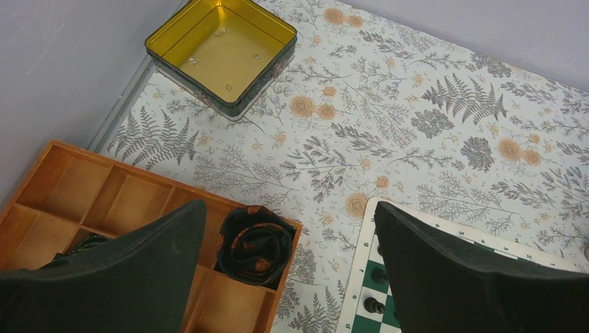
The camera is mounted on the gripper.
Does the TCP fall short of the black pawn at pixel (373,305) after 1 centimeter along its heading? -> Yep.
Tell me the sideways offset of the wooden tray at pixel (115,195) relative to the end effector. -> 24.5 centimeters left.
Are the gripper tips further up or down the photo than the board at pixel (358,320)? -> Up.
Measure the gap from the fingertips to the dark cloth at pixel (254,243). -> About 23.1 centimeters.
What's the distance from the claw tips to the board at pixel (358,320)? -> About 31.9 centimeters.
